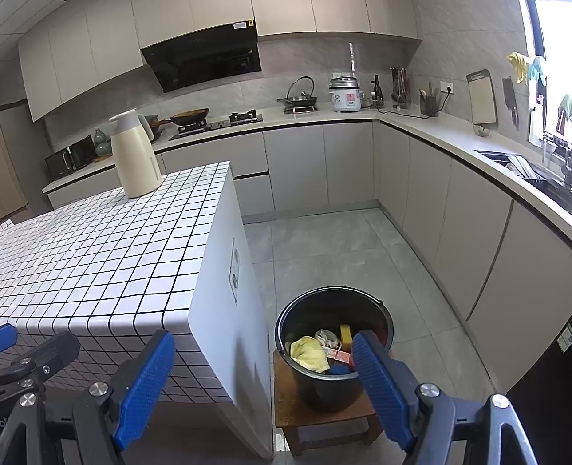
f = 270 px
Operator: Which object, pixel (x=152, y=304) or pixel (x=407, y=290), has more distance to the camera? Tell me briefly.
Robot: It's pixel (x=407, y=290).
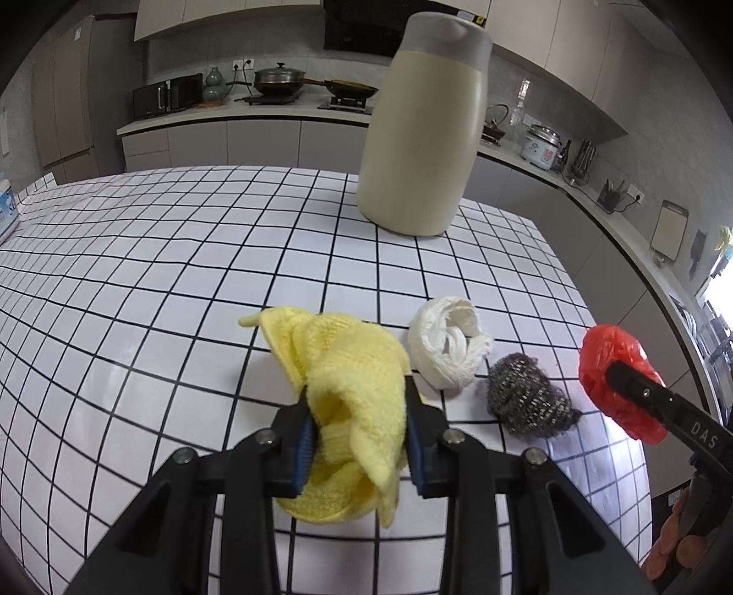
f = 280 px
Operator: Which object, pixel (x=451, y=224) or pixel (x=387, y=448), has more distance to the camera? Tell me briefly.
Robot: It's pixel (x=451, y=224).
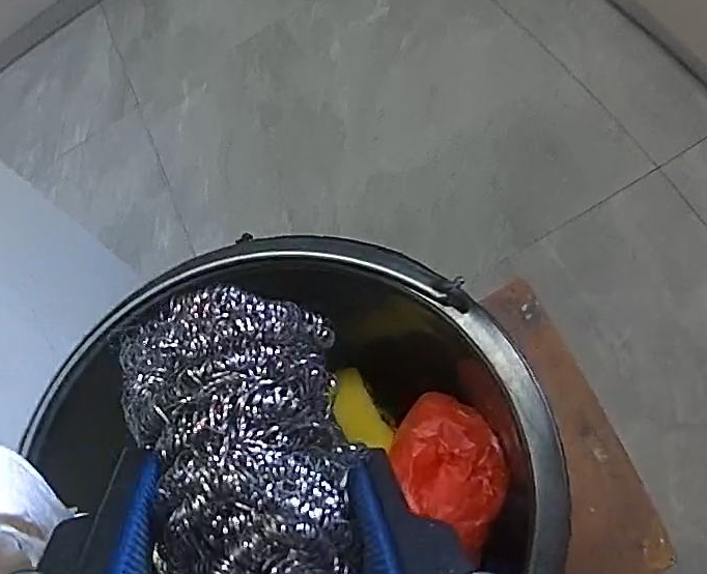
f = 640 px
Operator: Which object, pixel (x=498, y=335) or pixel (x=282, y=211), has more distance to the camera? Tell me briefly.
Robot: It's pixel (x=282, y=211).
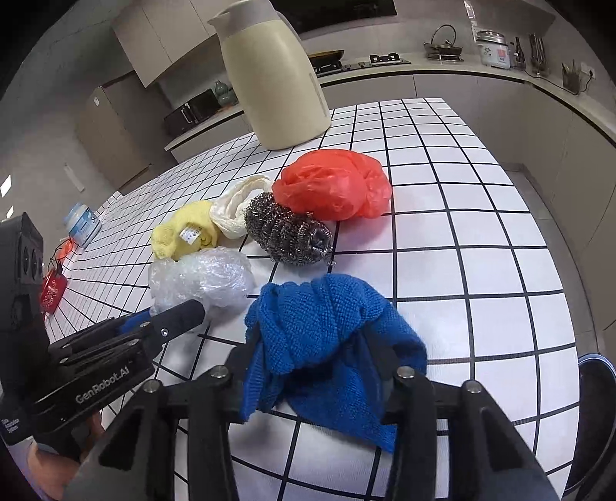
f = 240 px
Operator: Which object, pixel (x=485, y=319) or pixel (x=213, y=272), has more distance to the camera? Tell me briefly.
Robot: It's pixel (x=213, y=272).
